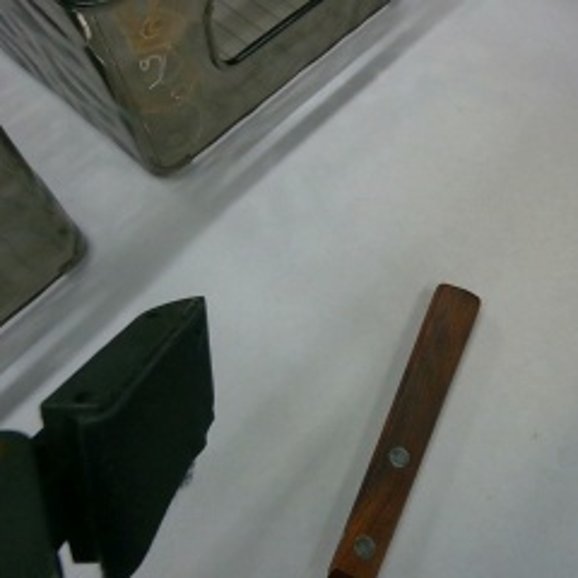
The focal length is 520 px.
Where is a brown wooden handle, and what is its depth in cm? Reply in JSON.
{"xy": [410, 420], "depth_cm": 16.2}
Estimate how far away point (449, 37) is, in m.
0.24
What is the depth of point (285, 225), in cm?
19.5
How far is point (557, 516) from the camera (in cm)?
16.4
